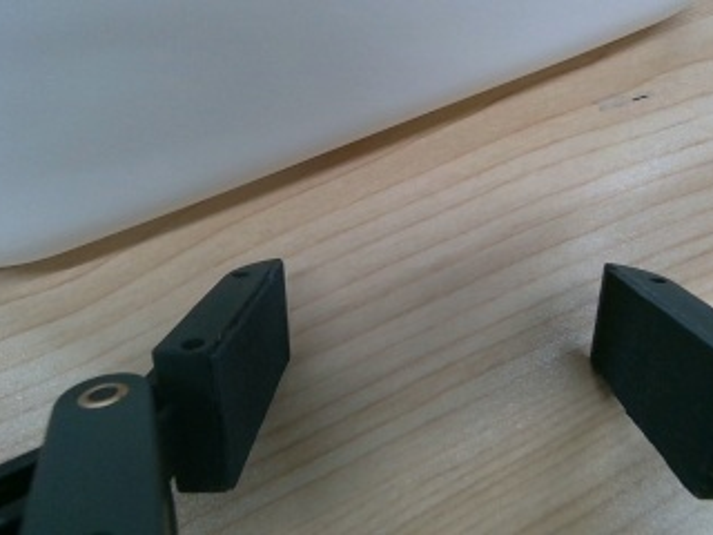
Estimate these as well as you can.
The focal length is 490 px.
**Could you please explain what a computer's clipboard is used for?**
A clipboard temporarily holds copied or cut data so that it can be pasted elsewhere.

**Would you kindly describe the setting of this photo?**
It is a close-up view of a light-coloured, flat surface with wavy grain lines, seen from just above a gripper.

**What's the depth of point (x=237, y=498) in this frame? [centimeters]**
Roughly 10 cm from the viewpoint.

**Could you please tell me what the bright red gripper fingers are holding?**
The gripper fingers are actually black rather than bright red, and they aren't holding anything.

**Compared to the spot at (x=199, y=110), how much farther from the lens is point (x=582, y=125)? [centimeters]**
My estimate is 4 cm.

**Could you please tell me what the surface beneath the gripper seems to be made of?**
It seems to be made of wood, as a grain pattern is visible.

**How far does point (x=406, y=74) lie from the point of view of this shot? [centimeters]**
Roughly 11 cm.

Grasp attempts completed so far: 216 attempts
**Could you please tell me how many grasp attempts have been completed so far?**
216 attempts

